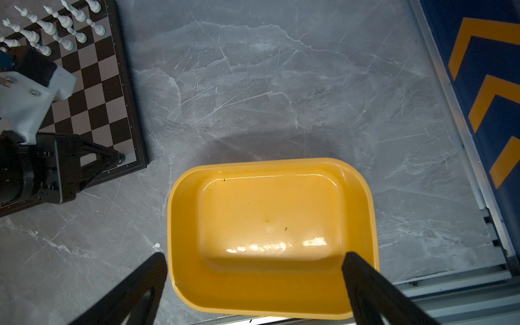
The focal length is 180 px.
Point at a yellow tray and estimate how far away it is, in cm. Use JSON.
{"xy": [268, 222], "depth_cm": 27.3}
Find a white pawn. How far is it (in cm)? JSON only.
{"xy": [100, 29], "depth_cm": 31.5}
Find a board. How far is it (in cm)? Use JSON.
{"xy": [98, 114], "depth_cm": 31.1}
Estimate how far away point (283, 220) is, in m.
0.270
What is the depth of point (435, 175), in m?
0.247
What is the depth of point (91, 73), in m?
0.319
